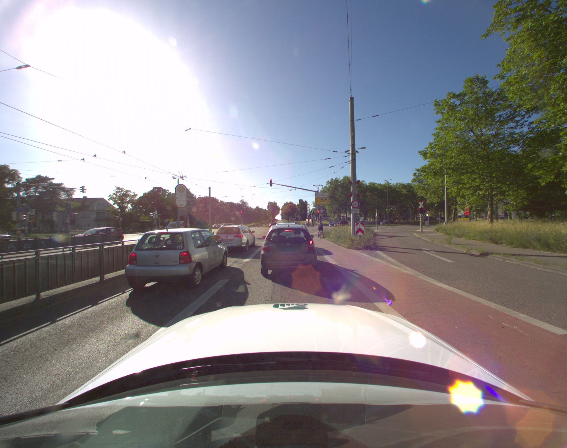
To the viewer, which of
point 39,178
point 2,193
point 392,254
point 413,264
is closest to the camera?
point 413,264

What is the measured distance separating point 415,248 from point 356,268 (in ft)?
24.0

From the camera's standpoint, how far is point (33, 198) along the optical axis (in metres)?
62.6

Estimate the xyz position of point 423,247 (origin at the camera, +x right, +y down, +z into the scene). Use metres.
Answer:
(8.07, 1.46, 12.55)

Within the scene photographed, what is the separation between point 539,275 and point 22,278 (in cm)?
1229

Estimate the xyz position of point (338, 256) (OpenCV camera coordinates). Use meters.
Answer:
(2.33, 1.51, 9.63)

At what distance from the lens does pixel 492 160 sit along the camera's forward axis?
60.7 ft

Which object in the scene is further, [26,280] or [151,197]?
[151,197]

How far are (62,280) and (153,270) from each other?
6.47ft

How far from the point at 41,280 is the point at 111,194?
76.5 meters

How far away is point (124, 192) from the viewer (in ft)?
211

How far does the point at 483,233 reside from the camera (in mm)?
14210

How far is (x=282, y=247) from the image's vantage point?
599 centimetres

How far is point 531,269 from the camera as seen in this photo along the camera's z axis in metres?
6.76

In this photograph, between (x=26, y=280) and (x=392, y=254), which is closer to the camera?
(x=26, y=280)

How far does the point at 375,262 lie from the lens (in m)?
8.16

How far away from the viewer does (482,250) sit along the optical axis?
398 inches

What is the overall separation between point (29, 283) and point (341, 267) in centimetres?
754

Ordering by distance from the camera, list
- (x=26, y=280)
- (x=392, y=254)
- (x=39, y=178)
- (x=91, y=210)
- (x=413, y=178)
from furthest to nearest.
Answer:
1. (x=91, y=210)
2. (x=39, y=178)
3. (x=413, y=178)
4. (x=392, y=254)
5. (x=26, y=280)

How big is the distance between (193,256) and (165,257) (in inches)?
23.2

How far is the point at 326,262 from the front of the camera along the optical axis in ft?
27.3

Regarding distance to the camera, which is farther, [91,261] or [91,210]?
[91,210]

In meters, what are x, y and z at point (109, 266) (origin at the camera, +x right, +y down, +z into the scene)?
(-5.00, 1.23, 5.94)
